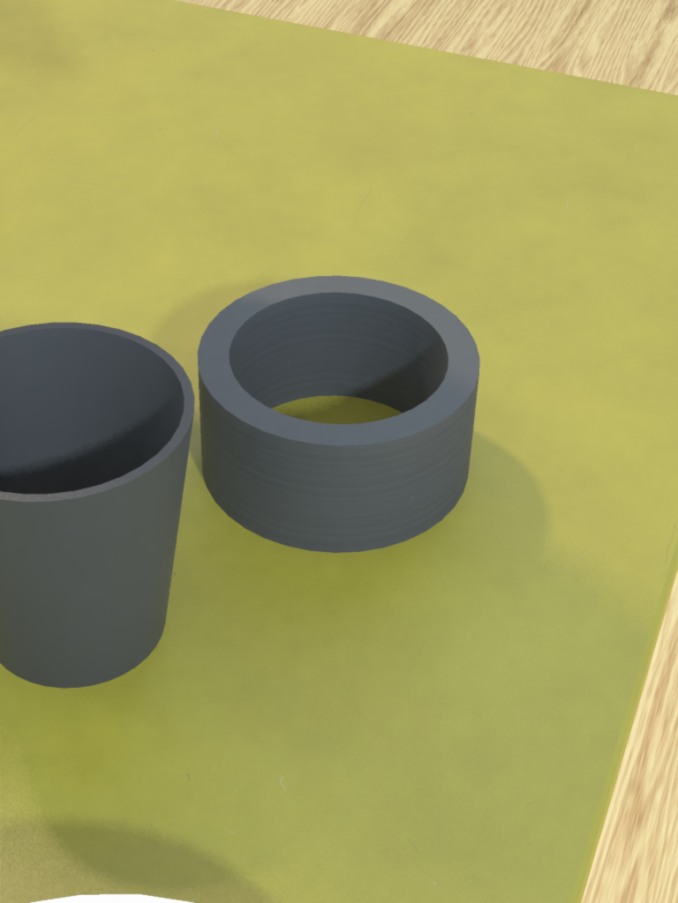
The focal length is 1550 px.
1. Need depth of the cup at <98, 537> from the camera. A rough figure will do. Reply in plain English.
By my estimate, the cup at <98, 537> is 43cm from the camera.
2. From the camera, how far is the spot at pixel <83, 432>? A rough figure will do. Reply in plain English.
Along the camera's viewing axis, the spot at pixel <83, 432> is 49cm out.
3. is the spot at pixel <396, 863> behind the spot at pixel <457, 331> depth-wise
True or false?
False.
4. Which of these is closer to the viewer: the spot at pixel <108, 584> or the spot at pixel <454, 457>? Reply in plain English.
In the depth comparison of the spot at pixel <108, 584> and the spot at pixel <454, 457>, the closer one is the spot at pixel <108, 584>.
5. How far does the spot at pixel <268, 206> lie from the point of view of this shot? A rough figure will do. Reply in plain English.
Looking through the camera, the spot at pixel <268, 206> is about 70cm away.
6. Is the spot at pixel <160, 454> at less than 20cm from the camera? True or false?
False.
